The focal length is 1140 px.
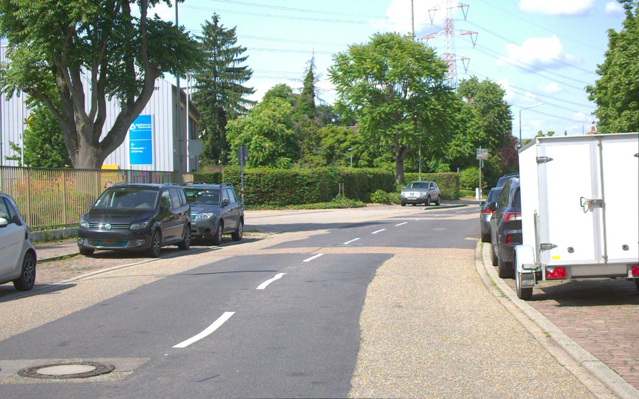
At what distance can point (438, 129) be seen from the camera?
262 ft

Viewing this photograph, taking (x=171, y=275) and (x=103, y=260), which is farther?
(x=103, y=260)

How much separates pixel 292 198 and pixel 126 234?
136ft

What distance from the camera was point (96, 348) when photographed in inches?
422

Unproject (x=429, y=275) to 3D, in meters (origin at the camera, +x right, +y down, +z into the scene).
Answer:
(1.94, 1.37, 19.71)

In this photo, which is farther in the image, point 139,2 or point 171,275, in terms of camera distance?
point 139,2

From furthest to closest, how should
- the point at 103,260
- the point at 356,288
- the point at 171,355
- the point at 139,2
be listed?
1. the point at 139,2
2. the point at 103,260
3. the point at 356,288
4. the point at 171,355

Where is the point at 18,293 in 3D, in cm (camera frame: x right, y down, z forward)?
(-454, 148, 1732)

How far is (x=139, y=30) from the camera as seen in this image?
35.1 m

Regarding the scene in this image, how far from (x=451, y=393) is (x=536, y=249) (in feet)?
25.7

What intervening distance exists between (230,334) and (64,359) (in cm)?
215

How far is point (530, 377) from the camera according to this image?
9.14m

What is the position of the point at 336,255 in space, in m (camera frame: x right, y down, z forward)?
(0.42, 1.32, 25.23)

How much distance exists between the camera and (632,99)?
3681 centimetres

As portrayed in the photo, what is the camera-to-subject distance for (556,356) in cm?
1043

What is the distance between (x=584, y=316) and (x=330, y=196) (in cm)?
5421

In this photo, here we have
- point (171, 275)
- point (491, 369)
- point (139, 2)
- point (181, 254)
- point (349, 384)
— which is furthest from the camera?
point (139, 2)

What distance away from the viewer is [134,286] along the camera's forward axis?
17.9 metres

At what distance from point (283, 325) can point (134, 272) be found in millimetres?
9586

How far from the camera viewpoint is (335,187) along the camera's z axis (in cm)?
6791

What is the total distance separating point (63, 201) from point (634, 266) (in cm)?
1998

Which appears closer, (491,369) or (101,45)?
(491,369)

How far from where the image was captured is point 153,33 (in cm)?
3622
